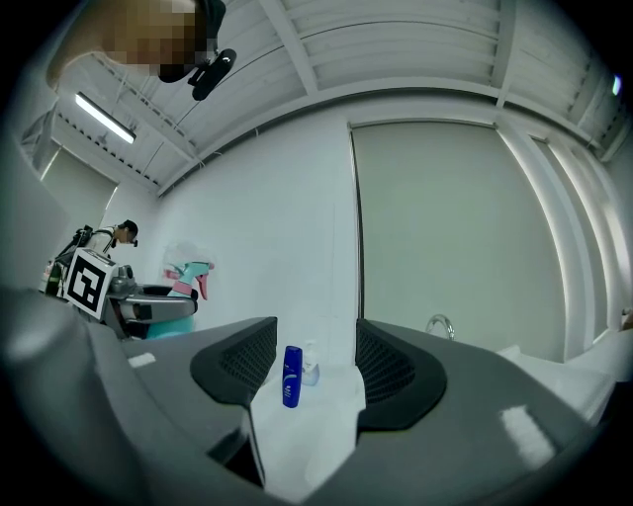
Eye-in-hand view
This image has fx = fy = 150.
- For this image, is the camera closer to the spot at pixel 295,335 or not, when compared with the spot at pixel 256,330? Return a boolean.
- False
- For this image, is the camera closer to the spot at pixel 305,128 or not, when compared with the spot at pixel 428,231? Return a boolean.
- False
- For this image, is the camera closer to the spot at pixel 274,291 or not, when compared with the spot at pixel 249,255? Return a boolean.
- True
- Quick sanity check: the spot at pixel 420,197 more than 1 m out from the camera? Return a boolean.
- False
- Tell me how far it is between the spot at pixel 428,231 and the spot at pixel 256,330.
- About 0.866 m
